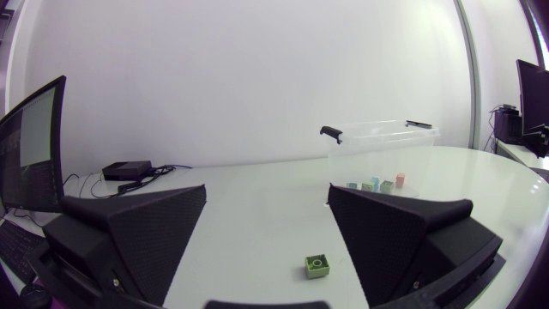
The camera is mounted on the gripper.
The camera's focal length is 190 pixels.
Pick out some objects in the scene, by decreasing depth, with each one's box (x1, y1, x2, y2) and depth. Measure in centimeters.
black rectangular box: [102, 161, 152, 181], 65.2 cm
green toy block: [380, 180, 394, 194], 37.2 cm
green toy block: [361, 180, 374, 191], 37.1 cm
clear plastic bin: [321, 120, 440, 197], 34.3 cm
green toy block: [305, 254, 329, 279], 23.8 cm

